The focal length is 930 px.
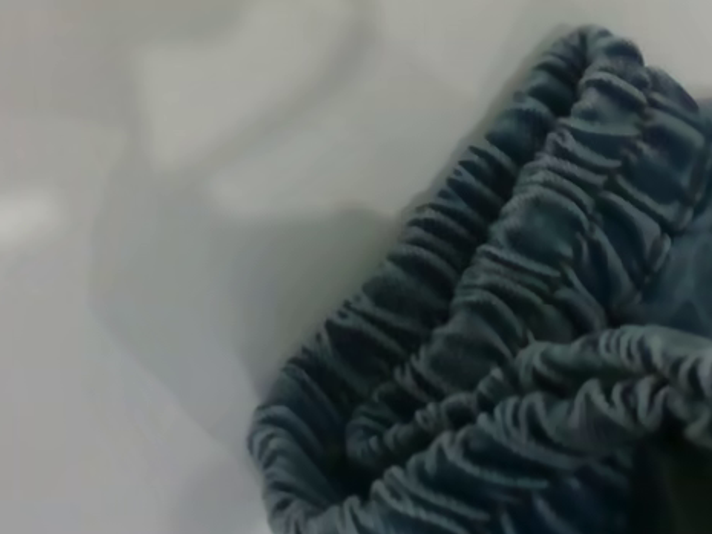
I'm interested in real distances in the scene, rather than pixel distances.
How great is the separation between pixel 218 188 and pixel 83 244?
0.026 metres

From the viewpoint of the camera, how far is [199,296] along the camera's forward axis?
0.174 m

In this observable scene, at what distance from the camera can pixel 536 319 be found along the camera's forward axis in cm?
15.9

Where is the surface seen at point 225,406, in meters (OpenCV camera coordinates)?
(-0.025, 0.026, 0.178)

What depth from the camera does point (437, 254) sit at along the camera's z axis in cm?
17.6

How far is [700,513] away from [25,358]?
114mm

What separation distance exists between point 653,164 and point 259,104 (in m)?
0.073

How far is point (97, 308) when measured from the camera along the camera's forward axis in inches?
6.59

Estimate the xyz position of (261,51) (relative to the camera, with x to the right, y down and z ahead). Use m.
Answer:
(-0.017, -0.039, 0.171)

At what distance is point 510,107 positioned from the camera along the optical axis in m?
0.183

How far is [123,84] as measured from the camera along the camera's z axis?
16.5 centimetres

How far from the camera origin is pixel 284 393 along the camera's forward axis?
17.3 cm

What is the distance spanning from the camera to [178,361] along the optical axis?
0.174 metres

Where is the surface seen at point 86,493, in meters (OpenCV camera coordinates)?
(-0.048, 0.041, 0.170)

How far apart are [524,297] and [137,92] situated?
0.076 meters

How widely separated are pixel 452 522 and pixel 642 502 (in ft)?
0.086

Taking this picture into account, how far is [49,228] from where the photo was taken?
16.3cm

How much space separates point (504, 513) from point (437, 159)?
0.083 m
